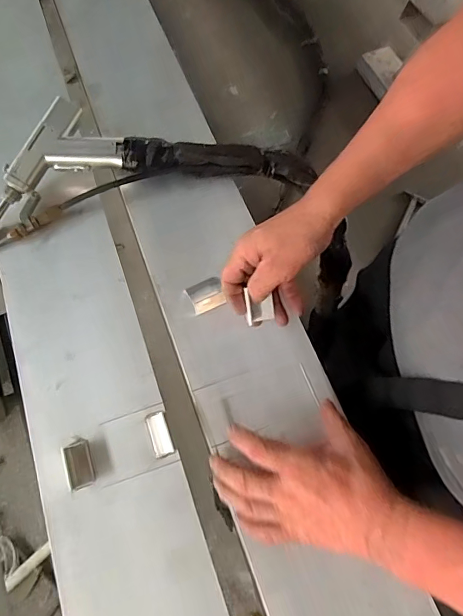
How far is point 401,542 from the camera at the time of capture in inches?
14.96

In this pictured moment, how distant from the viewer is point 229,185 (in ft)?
1.86

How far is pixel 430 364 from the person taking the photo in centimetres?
44.2

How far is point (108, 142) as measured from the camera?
509 millimetres

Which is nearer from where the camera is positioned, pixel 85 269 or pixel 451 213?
pixel 451 213

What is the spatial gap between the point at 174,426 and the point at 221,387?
2.535 feet

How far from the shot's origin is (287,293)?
486 mm

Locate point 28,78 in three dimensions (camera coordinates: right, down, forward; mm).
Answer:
(-370, -421, 677)

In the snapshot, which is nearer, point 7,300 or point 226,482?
point 226,482

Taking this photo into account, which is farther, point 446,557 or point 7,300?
point 7,300

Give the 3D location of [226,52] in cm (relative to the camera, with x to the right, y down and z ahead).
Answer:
(-2.1, -102.7, 159.2)

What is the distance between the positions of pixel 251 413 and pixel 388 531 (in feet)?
0.52

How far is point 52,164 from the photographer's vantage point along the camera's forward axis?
1.655ft

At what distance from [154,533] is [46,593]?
85.5 cm

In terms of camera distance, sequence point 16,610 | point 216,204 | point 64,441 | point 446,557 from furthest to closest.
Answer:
1. point 16,610
2. point 216,204
3. point 64,441
4. point 446,557

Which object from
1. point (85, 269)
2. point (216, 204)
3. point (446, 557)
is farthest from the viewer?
point (216, 204)

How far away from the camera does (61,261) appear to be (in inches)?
20.40

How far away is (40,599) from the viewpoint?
1073 millimetres

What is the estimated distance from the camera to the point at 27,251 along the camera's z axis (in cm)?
51.9

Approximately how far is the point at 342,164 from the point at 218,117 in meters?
1.38

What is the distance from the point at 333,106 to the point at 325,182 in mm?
1251

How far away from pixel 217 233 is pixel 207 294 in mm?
114

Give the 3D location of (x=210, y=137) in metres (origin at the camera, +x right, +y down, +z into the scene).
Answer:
(-0.083, -0.653, 1.543)
